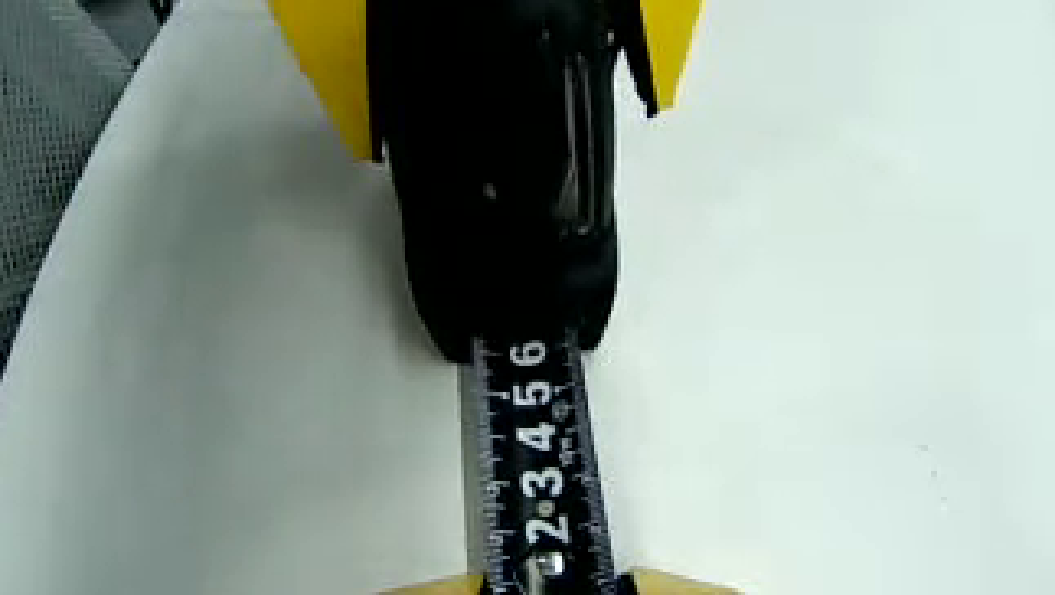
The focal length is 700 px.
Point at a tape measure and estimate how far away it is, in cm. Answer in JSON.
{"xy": [550, 570], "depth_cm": 11.8}
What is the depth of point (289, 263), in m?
0.180
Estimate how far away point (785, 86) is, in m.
0.219
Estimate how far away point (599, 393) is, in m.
0.152
